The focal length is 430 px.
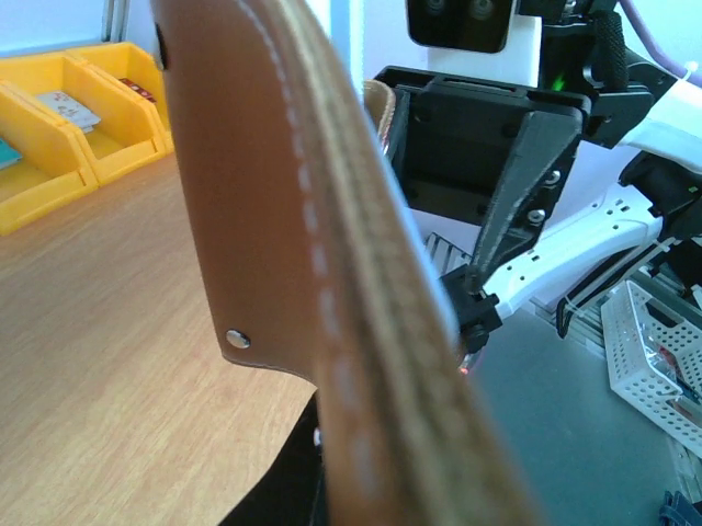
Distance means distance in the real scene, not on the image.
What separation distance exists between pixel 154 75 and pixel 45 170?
0.253m

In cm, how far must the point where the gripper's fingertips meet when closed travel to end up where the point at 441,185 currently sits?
14.7

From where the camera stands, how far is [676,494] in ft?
1.962

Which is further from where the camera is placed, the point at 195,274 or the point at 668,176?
the point at 195,274

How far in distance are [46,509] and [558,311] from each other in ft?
2.621

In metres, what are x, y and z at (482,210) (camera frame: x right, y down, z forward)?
(0.067, -0.025, 0.215)

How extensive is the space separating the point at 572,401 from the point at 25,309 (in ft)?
2.409

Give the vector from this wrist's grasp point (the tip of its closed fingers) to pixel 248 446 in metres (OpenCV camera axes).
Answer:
(-0.096, 0.146, 0.315)

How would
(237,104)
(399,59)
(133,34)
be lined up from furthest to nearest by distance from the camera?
(133,34) → (399,59) → (237,104)

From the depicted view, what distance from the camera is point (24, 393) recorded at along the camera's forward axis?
35.7 centimetres

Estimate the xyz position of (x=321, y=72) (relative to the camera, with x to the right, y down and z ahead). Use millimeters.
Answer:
(-4, -31, 71)

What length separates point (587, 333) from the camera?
2.734 ft

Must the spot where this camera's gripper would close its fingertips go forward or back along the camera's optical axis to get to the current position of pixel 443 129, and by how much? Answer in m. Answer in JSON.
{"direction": "forward", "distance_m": 0.100}

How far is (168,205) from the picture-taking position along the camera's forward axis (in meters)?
0.576

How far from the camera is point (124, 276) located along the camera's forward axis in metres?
0.474

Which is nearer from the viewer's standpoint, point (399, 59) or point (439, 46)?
point (439, 46)

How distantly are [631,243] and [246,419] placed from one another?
0.437 m

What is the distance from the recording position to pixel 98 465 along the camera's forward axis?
347 millimetres

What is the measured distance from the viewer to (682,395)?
665 millimetres

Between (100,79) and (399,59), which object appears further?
(399,59)

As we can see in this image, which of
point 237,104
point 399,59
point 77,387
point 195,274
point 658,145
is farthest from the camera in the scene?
point 399,59

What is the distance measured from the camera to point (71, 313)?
1.380 ft

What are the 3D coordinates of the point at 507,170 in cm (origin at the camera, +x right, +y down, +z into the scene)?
(6.1, -3.4, 16.4)

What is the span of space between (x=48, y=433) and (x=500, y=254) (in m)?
0.380

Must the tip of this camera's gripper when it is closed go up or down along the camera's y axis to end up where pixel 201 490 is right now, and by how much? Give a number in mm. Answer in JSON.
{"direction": "down", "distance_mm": 166}

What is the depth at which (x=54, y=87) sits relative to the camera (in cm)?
57.7

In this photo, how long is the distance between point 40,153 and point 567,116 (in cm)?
56.0
